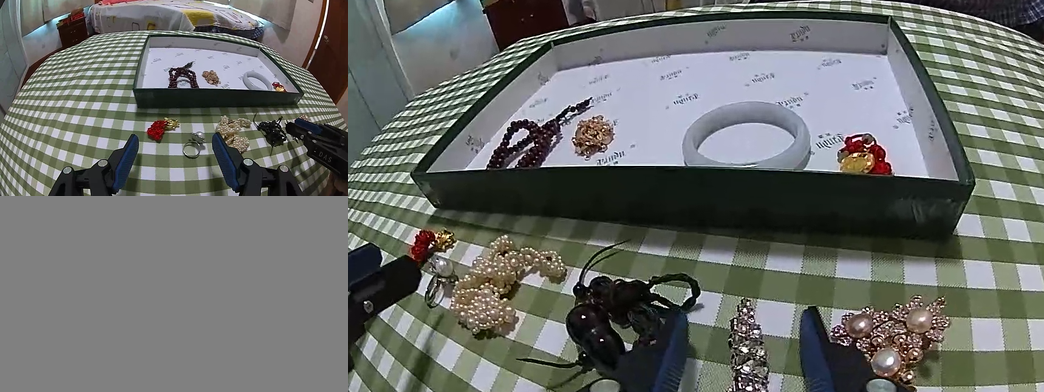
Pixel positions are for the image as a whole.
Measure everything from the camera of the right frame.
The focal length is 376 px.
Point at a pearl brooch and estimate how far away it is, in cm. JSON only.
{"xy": [894, 335], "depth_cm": 11.2}
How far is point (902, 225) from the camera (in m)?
0.15
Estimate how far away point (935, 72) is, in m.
0.26
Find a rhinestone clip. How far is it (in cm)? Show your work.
Location: (749, 360)
Opposite edges: (729, 363), (767, 364)
Span in the image = sqrt((767 - 729)**2 + (364 - 363)**2) = 38 px
Actual span ~ 1.3 cm
Depth = focal length * actual span / span in the image = 376 * 1.3 / 38 = 12.9 cm
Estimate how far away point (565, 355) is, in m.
0.13
